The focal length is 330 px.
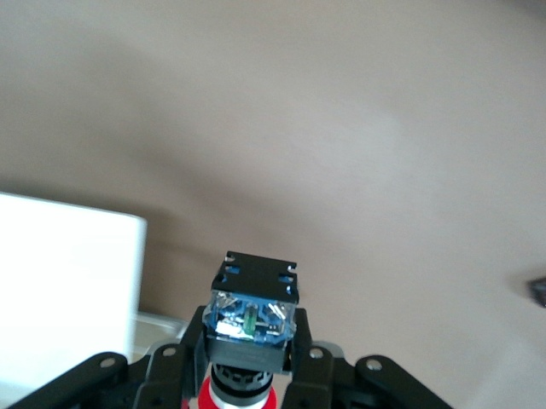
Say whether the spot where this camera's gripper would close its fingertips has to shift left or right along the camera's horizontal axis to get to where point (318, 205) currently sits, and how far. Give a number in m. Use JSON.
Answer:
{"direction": "right", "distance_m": 0.065}

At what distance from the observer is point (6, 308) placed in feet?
1.160

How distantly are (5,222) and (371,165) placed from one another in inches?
15.88

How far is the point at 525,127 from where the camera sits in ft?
1.260

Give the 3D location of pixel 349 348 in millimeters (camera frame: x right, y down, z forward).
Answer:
(97, 187, 432)

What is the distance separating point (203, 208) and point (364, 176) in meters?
0.206

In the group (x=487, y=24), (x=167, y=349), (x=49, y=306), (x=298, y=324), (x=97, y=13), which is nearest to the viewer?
(x=167, y=349)

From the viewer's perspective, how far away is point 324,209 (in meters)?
0.413

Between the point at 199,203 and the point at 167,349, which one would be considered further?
the point at 199,203

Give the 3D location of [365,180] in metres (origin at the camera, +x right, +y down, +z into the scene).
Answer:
(0.111, -0.031, 0.405)

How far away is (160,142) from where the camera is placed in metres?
0.418

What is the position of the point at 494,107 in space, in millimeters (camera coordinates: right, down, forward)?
(258, -115, 384)

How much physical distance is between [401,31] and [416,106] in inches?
3.48

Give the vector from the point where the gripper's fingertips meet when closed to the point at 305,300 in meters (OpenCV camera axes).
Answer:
(0.051, 0.063, 0.264)

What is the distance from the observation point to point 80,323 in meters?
0.347

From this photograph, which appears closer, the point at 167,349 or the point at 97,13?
the point at 167,349

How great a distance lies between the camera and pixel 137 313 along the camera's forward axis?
44.2 cm

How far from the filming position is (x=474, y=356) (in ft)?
1.379

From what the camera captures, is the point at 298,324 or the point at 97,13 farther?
the point at 97,13

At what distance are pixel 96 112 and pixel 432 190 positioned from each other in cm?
43.3

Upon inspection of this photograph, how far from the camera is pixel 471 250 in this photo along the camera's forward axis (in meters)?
0.405

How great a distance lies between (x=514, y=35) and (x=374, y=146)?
0.197 m

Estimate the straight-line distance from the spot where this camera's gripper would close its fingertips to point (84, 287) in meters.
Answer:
0.257

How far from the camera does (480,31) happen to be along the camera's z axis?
376 mm

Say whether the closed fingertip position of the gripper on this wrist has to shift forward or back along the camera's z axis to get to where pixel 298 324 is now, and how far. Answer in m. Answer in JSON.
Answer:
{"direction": "back", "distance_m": 0.024}

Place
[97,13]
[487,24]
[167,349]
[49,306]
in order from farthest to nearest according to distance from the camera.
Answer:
[97,13] → [487,24] → [49,306] → [167,349]

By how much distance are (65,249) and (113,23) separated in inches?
11.04
